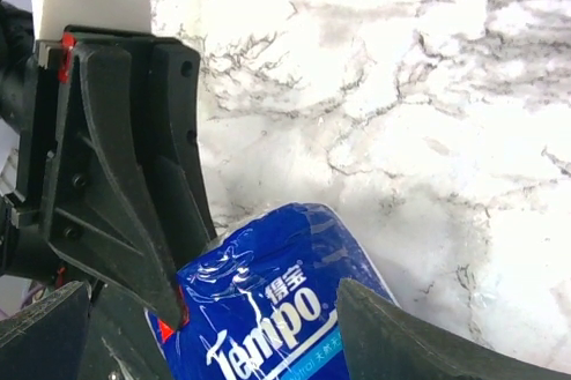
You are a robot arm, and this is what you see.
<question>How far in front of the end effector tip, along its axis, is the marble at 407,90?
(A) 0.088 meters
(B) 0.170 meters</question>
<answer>B</answer>
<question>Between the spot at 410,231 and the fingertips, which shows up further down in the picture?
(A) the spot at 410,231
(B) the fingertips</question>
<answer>B</answer>
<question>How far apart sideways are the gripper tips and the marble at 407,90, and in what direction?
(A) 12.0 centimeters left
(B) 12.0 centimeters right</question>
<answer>B</answer>
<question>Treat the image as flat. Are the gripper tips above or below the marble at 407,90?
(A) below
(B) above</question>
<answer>A</answer>
